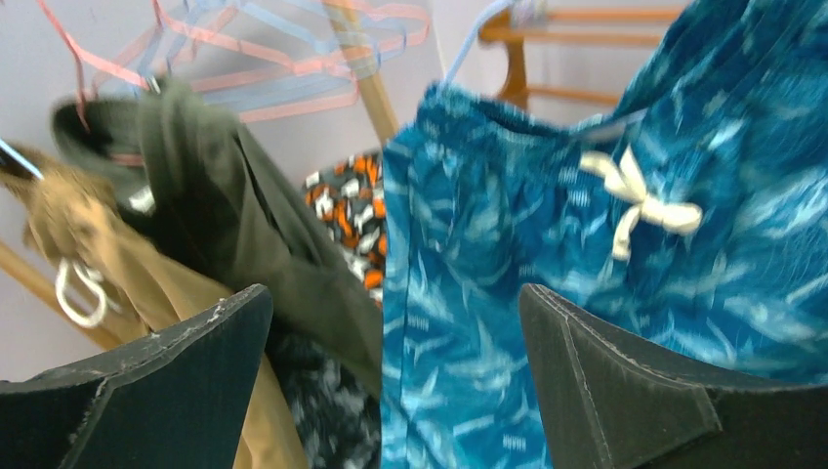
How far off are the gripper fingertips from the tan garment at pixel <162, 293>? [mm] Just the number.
251
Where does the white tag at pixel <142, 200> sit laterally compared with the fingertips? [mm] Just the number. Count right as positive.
-293
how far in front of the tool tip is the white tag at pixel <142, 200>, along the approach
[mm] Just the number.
249
